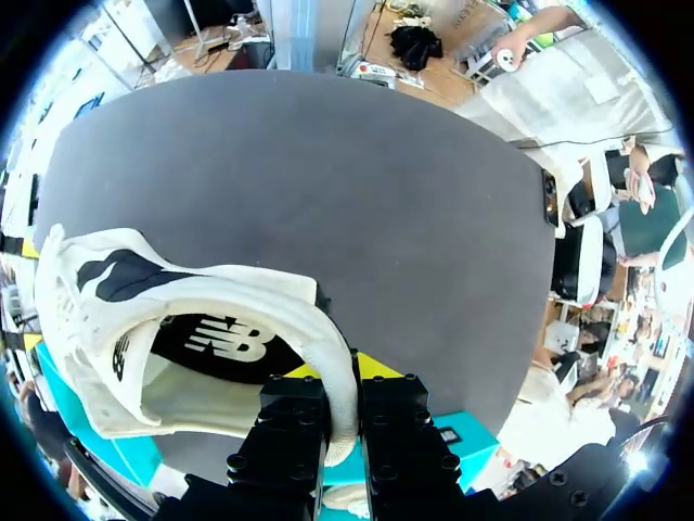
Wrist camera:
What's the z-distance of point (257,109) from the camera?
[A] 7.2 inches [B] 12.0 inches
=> [B]
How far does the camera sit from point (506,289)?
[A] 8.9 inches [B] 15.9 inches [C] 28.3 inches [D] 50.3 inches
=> [B]
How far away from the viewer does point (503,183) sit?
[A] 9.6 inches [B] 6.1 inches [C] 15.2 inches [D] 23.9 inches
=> [C]
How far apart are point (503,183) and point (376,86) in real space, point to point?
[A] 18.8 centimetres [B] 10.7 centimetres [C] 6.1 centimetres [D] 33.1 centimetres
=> [D]
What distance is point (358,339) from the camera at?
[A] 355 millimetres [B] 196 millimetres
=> [A]
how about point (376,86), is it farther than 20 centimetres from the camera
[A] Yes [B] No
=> [A]
